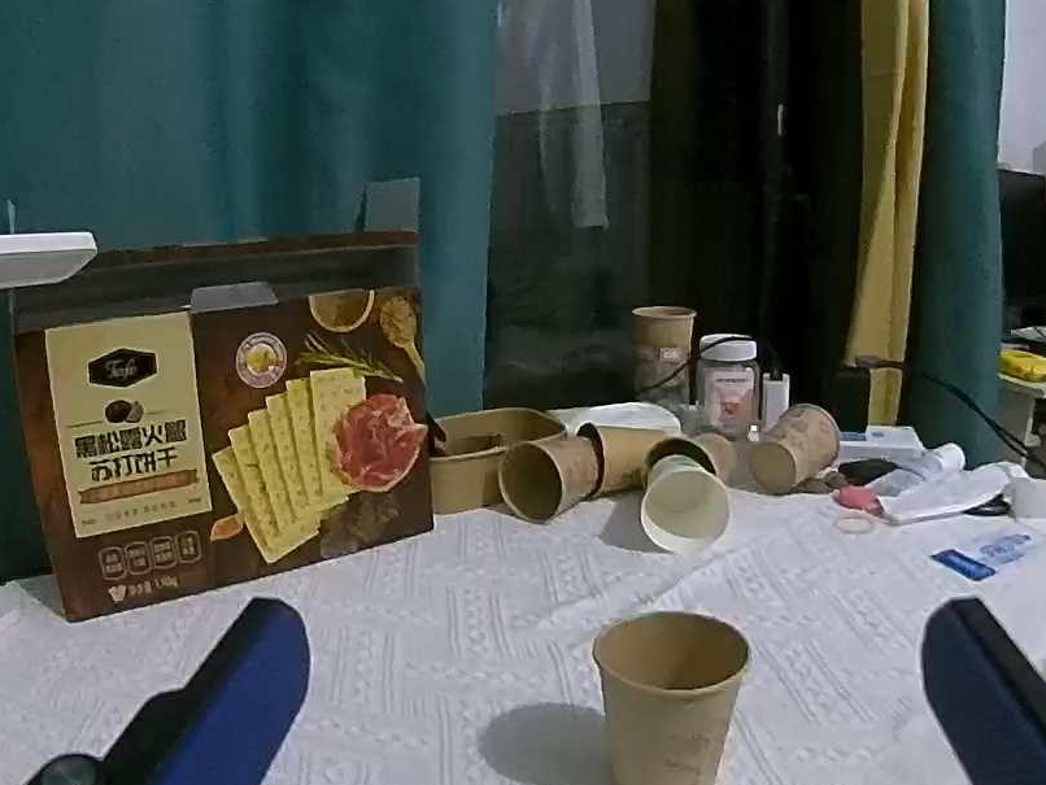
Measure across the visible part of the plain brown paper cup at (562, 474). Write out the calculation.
True span ~ 9.3 cm
Opposite edges: (500, 490), (598, 466)
Span in the image = sqrt((598 - 500)**2 + (490 - 466)**2) = 101 px
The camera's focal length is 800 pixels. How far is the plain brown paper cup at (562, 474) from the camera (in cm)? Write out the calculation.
Depth = focal length * true span / span in the image = 800 * 9.3 / 101 = 73.7 cm
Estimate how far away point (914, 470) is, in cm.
76.1
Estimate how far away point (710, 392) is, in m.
0.917
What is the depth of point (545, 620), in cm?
54.1
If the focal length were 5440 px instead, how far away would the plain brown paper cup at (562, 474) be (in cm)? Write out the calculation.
Depth = focal length * true span / span in the image = 5440 * 9.3 / 101 = 500.9 cm
